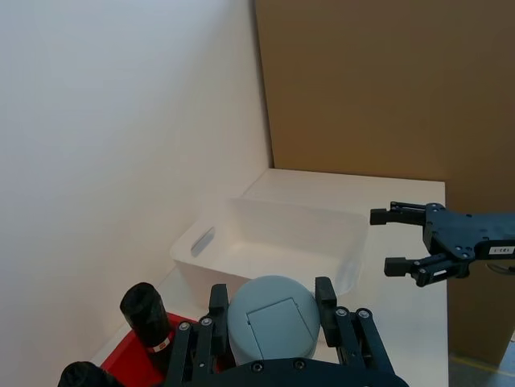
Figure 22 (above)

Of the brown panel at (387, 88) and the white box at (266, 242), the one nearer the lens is the white box.
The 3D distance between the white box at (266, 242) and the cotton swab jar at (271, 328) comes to 19.5 inches.
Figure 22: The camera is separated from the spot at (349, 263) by 23.0 inches.
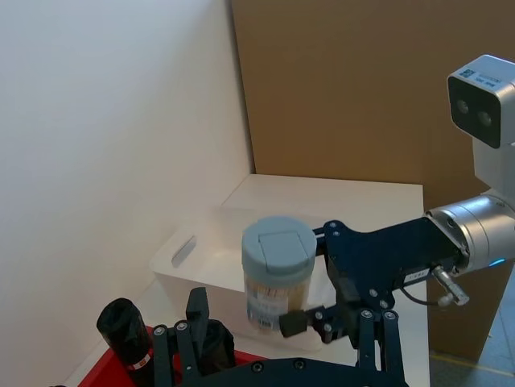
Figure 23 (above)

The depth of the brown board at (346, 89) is 31.7 inches.
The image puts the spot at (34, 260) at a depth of 16.4 inches.
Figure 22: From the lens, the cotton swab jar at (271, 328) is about 6.4 inches away.
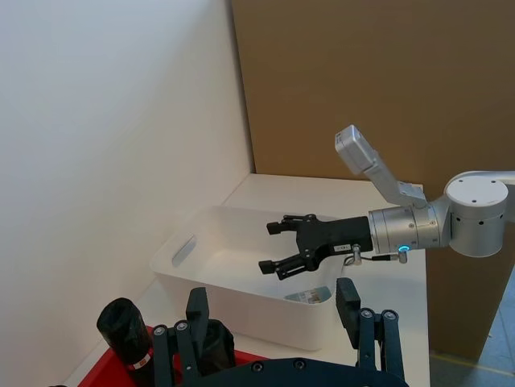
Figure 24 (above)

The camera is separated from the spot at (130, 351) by 14.2 inches.
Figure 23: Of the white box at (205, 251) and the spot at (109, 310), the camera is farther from the white box at (205, 251).
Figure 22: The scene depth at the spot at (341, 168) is 36.5 inches.
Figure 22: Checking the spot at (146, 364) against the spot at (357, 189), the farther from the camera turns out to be the spot at (357, 189).
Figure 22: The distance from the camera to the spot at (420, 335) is 18.5 inches.
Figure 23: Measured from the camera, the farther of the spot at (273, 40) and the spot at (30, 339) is the spot at (273, 40).
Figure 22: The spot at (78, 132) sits 17.5 inches from the camera.
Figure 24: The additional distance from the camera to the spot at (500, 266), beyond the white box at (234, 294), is 17.4 inches.
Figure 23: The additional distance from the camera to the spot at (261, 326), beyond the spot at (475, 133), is 1.4 inches.
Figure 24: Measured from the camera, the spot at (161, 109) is 24.7 inches away.
